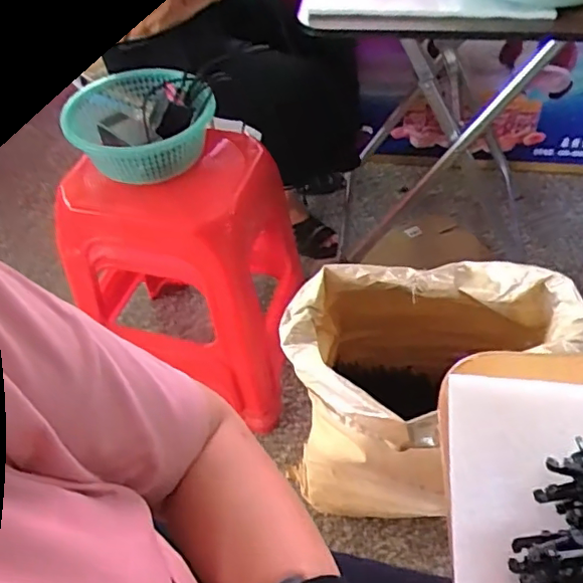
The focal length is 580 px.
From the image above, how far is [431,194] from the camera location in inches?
69.87

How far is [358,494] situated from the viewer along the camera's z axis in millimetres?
1022

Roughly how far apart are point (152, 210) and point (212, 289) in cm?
17.6

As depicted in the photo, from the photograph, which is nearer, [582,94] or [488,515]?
[488,515]

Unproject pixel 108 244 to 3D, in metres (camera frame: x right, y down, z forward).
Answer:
(-0.301, -0.077, 0.952)

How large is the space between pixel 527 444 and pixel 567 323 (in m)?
0.383

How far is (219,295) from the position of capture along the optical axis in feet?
3.390

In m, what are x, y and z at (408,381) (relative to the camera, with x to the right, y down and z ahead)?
(0.233, 0.179, 1.154)

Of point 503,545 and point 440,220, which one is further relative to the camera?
point 440,220

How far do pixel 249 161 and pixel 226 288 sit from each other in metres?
0.239

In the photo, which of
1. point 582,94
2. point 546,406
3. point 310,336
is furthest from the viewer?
point 582,94

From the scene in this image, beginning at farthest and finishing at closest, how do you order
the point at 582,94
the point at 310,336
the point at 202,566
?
the point at 582,94 → the point at 310,336 → the point at 202,566

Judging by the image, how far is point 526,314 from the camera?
850 mm

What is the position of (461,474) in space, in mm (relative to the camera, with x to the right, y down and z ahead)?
(115, 123, 391)

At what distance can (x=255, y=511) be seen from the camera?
1.124 ft

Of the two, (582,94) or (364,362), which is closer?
(364,362)

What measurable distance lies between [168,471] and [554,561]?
22.3 centimetres

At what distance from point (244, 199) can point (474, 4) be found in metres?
0.577

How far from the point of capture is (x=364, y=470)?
0.911 metres

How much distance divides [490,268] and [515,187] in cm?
93.8

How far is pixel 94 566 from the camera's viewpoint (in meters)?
0.250

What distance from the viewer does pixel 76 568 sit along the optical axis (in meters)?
0.242

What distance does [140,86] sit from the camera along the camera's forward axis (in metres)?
1.083
